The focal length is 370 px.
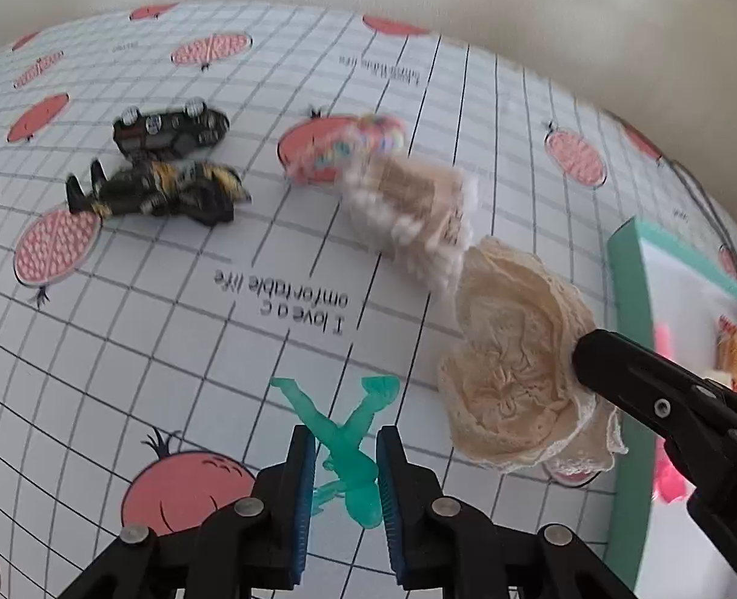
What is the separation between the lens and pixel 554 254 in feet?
0.69

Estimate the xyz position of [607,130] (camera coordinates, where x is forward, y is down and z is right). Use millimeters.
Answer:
(296, -179, 245)

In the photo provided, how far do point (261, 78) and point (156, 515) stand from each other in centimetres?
28.8

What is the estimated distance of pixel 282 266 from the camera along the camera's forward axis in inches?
7.05

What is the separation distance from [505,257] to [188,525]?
0.17 m

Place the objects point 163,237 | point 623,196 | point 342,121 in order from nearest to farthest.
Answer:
1. point 163,237
2. point 342,121
3. point 623,196

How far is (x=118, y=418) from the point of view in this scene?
0.449 feet

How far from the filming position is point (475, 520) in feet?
0.22

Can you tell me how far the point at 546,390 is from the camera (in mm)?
115

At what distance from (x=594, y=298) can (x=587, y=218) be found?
6.6 cm

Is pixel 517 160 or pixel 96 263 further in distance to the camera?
pixel 517 160

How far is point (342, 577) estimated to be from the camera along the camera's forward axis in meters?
0.13

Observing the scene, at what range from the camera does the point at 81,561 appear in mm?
104

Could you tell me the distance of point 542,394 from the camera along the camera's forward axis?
0.379ft

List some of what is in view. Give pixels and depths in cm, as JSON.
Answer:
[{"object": "pastel scrunchie", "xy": [362, 141], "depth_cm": 16.4}, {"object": "black toy car", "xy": [171, 129], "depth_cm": 17.5}, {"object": "pomegranate-print tablecloth", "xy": [162, 314], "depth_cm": 16.0}]

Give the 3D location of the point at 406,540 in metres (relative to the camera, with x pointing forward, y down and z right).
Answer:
(0.068, 0.051, 0.009)

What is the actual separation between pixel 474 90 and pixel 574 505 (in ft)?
1.00

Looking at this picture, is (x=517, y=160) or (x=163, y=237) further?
(x=517, y=160)
